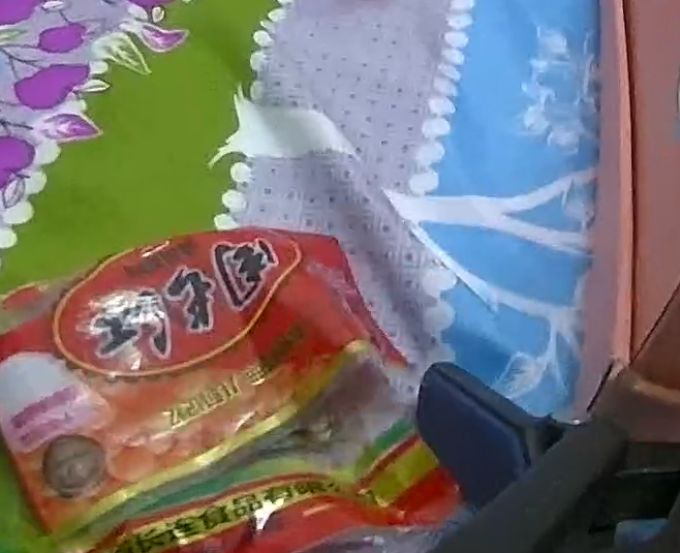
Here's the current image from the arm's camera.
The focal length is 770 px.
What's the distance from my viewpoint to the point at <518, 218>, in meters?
0.198 meters

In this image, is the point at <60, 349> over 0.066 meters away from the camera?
yes

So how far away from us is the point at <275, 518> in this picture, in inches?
5.1 inches

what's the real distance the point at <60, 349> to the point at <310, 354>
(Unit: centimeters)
4.8 centimeters

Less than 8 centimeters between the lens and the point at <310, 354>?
no

